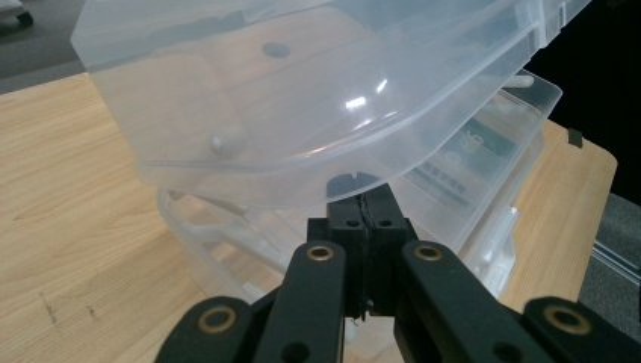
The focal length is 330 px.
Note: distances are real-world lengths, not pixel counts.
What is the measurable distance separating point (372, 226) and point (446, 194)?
0.289m

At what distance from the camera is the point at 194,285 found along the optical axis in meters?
0.272

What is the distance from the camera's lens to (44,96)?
38.0 cm

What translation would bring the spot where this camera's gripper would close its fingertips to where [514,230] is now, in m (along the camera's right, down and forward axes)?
(0.208, 0.047, 0.253)

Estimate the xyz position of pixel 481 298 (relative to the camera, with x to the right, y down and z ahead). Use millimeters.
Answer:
(28, 20, 57)

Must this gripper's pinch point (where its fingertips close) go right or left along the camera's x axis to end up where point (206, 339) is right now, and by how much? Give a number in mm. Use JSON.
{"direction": "left", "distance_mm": 28}

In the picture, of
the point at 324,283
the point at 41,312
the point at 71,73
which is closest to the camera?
the point at 324,283

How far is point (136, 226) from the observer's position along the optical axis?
0.297m

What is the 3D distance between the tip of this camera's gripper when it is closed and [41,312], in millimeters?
266

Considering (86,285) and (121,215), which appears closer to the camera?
(86,285)

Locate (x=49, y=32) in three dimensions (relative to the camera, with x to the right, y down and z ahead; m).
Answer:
(-1.183, -0.650, 1.418)

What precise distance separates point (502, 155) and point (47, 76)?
1.567 metres

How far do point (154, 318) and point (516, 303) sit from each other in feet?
1.041

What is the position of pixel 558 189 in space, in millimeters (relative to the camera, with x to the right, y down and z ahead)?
(310, 10, 424)

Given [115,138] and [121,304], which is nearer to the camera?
[121,304]

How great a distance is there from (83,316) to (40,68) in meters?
1.471

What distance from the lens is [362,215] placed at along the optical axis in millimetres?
89

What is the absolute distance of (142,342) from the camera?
0.239 meters

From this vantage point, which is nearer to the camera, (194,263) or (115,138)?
(194,263)

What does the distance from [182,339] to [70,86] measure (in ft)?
1.541

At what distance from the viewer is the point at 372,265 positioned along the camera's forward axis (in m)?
0.082

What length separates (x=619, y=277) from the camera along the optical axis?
3.489 feet

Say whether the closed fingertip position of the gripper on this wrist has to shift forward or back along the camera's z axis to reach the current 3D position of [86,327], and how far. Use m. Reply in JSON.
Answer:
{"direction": "forward", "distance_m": 0.126}

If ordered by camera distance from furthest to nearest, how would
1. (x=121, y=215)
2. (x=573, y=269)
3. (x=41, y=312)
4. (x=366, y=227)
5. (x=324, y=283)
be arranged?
(x=573, y=269) → (x=121, y=215) → (x=41, y=312) → (x=366, y=227) → (x=324, y=283)

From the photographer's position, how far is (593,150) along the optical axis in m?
0.496

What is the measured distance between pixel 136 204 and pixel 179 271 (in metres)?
0.084

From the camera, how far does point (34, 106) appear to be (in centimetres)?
36.6
